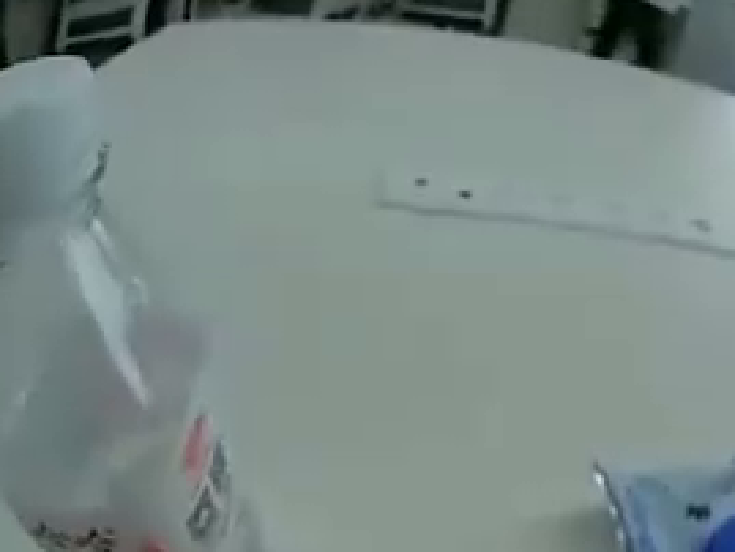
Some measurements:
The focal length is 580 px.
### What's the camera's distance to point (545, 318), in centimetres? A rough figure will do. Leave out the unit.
31

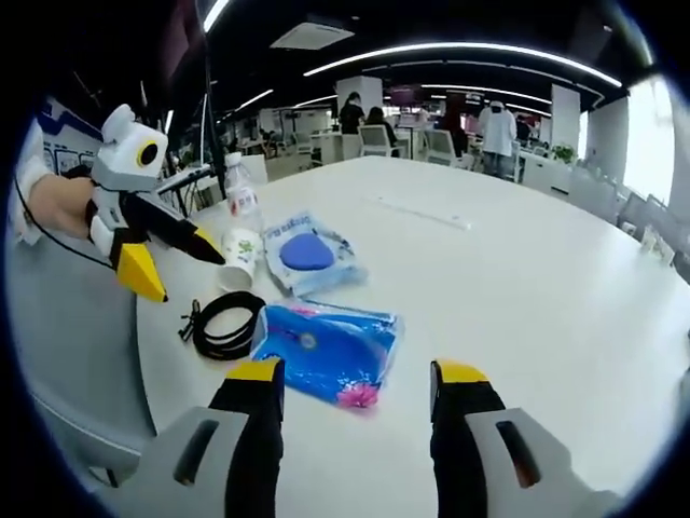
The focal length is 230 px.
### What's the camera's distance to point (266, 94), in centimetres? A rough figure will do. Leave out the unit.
419

